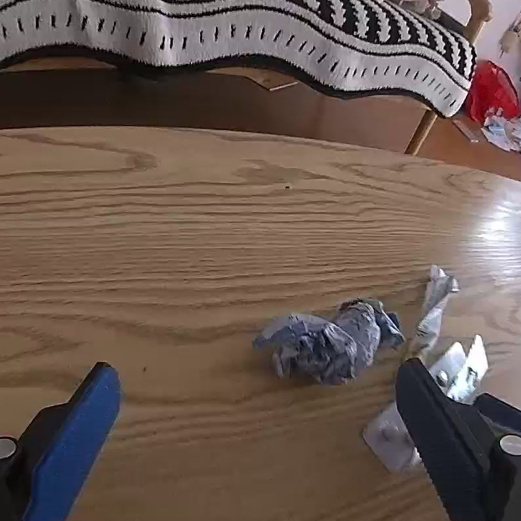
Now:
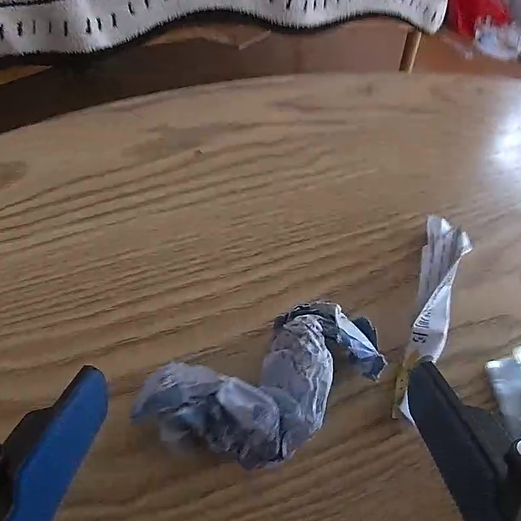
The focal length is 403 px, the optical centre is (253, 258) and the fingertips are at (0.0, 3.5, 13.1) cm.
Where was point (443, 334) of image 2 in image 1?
[434, 336]
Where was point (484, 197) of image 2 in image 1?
[468, 261]
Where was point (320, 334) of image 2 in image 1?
[372, 315]
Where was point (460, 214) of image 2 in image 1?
[449, 269]
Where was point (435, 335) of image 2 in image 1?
[430, 334]
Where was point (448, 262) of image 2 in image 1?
[442, 295]
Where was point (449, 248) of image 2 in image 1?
[444, 286]
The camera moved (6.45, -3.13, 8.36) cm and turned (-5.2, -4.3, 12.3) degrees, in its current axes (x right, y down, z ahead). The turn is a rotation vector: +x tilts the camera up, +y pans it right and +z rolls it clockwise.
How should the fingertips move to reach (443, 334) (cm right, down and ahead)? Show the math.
Match in image 1: (434, 336)
Lens distortion: noticeable, but triangulation still works here
Corrected for the turn = (434, 336) rotated by (5.2, 4.3, -12.3) degrees = (479, 257)
Shift in y = 257 − 334 = -77 px
Pixels from centre = 257 − 258 = -1 px
Depth = (focal length × move down − pixels from centre × move ahead) / shift = (403 × (-3.13) − (-1) × 8.36) / (-77) = (-1261.39 − (-8.36)) / (-77) = -1253.03 / (-77) = 16.3 cm
Right of the camera ≈ 8.5 cm
Down from the camera ≈ 3.4 cm
Offset = (right, down, depth) − fingertips = (8.5, 3.4, 16.3) − (0.0, 3.5, 13.1) = (8.5, -0.1, 3.2) cm
If I closed now, would that point be between the fingertips? no
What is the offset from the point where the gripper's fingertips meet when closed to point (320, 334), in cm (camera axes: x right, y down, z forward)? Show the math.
Match in image 1: (372, 315)
Lens distortion: small
Corrected for the turn = (372, 315) rotated by (5.2, 4.3, -12.3) degrees = (410, 249)
Shift in x = 410 − 320 = 90 px
Pixels from centre = 410 − 253 = 157 px
Depth = (focal length × move right − pixels from centre × move ahead) / shift = (403 × 6.45 − 157 × 8.36) / 90 = (2599.35 − 1312.52) / 90 = 1286.83 / 90 = 14.3 cm
Right of the camera = (x − centre x) × depth / focal length = (320 − 253) × 14.3 / 403 = 2.4 cm
Down from the camera = (y − centre y) × depth / focal length = (334 − 258) × 14.3 / 403 = 2.7 cm
Offset = (right, down, depth) − fingertips = (2.4, 2.7, 14.3) − (0.0, 3.5, 13.1) = (2.4, -0.8, 1.2) cm
If I closed now, would that point be between the fingertips? maybe
